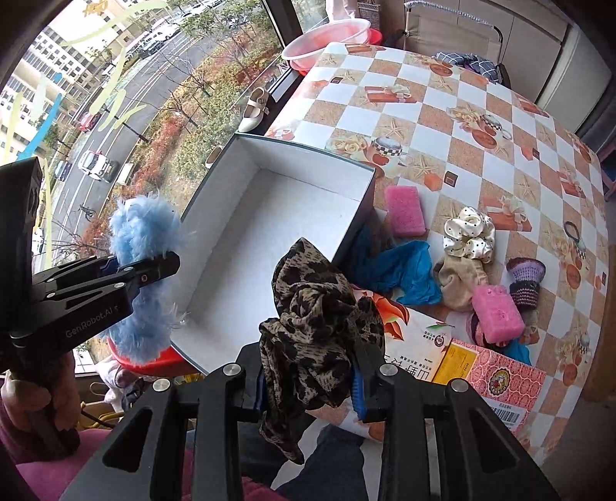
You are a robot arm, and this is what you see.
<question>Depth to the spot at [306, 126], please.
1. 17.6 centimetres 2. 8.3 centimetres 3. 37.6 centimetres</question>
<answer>3</answer>
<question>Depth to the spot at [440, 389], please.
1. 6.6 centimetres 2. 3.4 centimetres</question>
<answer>1</answer>
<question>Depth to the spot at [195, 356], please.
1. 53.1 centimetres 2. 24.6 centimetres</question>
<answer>2</answer>
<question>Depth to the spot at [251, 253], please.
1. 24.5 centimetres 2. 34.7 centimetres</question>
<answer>2</answer>
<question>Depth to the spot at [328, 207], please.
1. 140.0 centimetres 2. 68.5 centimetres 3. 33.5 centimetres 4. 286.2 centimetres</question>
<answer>3</answer>
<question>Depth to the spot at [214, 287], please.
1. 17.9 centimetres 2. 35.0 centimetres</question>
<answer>2</answer>
